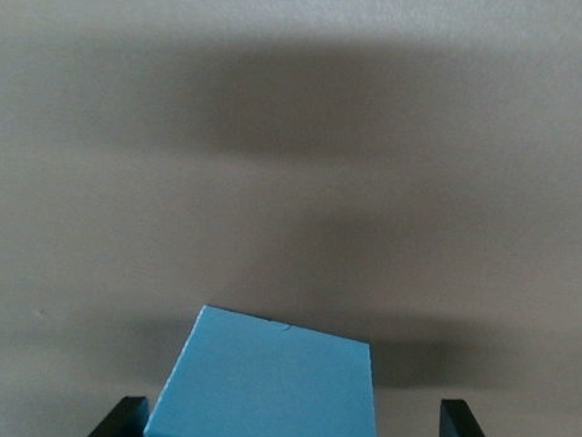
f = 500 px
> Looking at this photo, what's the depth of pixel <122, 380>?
0.184 m
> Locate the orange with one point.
Not in this picture
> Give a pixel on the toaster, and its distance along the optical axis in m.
Toaster not found
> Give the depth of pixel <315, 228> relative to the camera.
0.153 m
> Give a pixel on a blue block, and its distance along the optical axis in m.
<260, 422>, 0.132 m
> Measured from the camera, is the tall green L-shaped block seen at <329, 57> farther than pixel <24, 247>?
No tall green L-shaped block in this image
